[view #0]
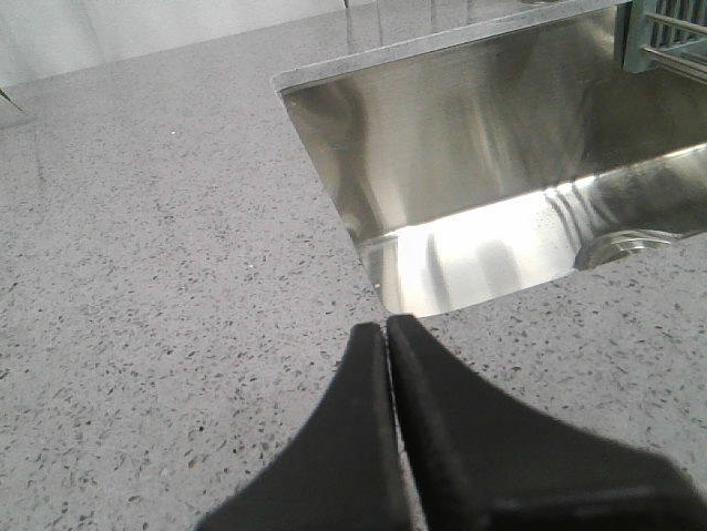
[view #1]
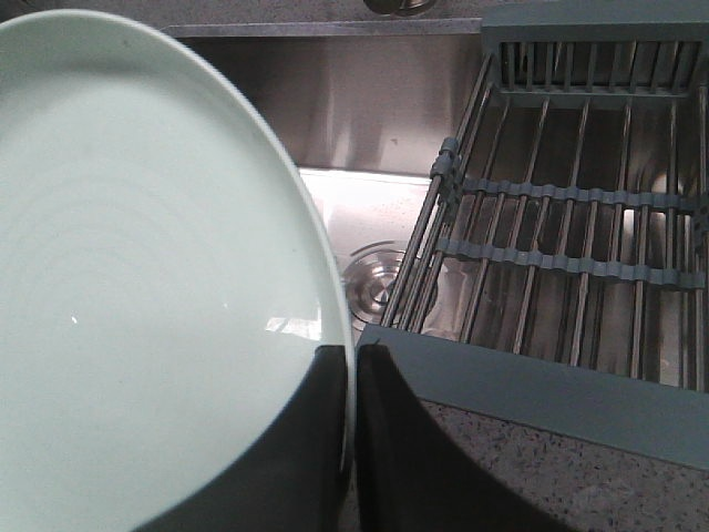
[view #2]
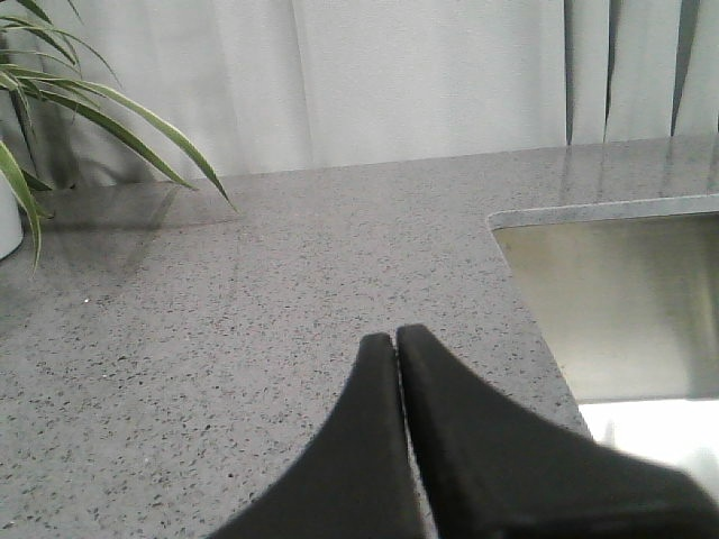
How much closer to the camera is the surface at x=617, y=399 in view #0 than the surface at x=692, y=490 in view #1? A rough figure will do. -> 6 cm
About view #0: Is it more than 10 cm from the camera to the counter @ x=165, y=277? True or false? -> True
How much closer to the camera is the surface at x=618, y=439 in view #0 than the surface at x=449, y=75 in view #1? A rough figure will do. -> 40 cm
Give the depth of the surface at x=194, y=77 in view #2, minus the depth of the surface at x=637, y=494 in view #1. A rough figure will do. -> 31 cm
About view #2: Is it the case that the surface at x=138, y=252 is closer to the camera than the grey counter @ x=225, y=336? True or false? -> False
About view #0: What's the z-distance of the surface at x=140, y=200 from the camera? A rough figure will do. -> ~30 cm
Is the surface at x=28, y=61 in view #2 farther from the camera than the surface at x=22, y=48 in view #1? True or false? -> True
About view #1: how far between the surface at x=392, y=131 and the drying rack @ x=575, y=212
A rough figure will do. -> ~27 cm
